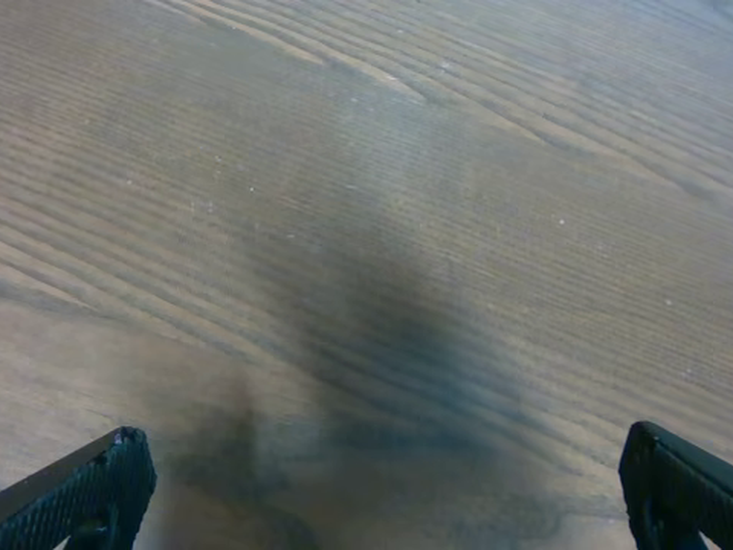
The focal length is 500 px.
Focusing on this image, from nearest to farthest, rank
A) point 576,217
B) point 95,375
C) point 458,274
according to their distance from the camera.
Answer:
point 95,375
point 458,274
point 576,217

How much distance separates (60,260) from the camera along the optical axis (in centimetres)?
20.1

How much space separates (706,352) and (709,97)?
21.1 cm

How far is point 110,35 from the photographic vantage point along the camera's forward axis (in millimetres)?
270

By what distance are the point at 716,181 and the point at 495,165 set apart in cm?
14.6

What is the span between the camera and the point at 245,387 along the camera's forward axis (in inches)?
7.41

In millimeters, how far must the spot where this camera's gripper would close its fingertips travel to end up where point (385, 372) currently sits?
106

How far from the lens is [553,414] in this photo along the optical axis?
203 mm

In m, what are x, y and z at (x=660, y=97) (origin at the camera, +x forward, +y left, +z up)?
(0.331, -0.200, 0.121)

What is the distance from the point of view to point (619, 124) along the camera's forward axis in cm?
30.8

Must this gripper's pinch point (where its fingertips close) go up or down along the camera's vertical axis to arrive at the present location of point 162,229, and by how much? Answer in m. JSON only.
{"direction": "up", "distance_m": 0.053}

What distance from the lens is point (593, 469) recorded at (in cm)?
19.4

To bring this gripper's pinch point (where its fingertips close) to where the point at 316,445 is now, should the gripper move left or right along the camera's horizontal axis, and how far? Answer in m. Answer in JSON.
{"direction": "left", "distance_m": 0.019}

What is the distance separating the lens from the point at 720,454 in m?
0.207

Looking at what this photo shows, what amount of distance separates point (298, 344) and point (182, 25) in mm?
207

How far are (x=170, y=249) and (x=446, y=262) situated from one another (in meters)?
0.123

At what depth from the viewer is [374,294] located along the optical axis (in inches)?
8.57

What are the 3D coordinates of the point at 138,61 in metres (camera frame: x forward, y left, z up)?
(0.264, 0.121, 0.113)

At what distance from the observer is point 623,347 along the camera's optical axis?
22.5 cm

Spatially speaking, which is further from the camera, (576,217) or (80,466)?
(576,217)

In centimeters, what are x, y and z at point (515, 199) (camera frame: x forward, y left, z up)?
(26.0, -7.8, 4.0)

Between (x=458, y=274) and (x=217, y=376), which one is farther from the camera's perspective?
(x=458, y=274)

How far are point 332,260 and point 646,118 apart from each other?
0.238m

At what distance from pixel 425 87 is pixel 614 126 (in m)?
0.122

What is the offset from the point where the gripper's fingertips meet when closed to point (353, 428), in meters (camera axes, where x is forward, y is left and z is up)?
(0.092, 0.005, -0.024)

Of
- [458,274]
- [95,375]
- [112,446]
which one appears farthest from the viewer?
[458,274]

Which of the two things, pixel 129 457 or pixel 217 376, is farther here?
pixel 217 376
